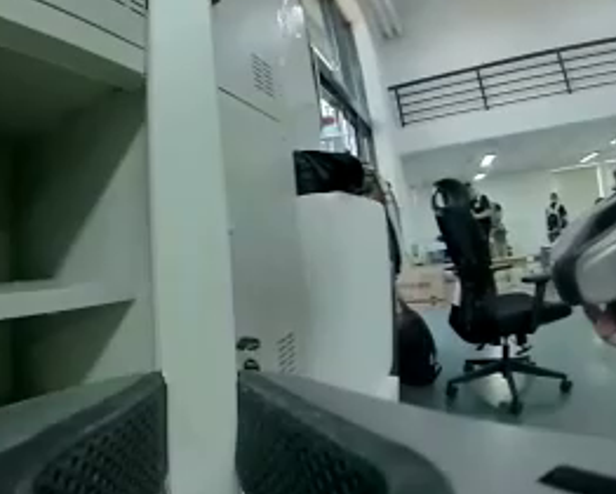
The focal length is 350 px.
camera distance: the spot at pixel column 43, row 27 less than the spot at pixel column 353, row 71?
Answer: yep
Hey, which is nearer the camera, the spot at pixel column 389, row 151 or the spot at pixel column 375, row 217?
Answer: spot at pixel column 375, row 217
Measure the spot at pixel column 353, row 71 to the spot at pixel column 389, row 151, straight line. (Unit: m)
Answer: 1.45
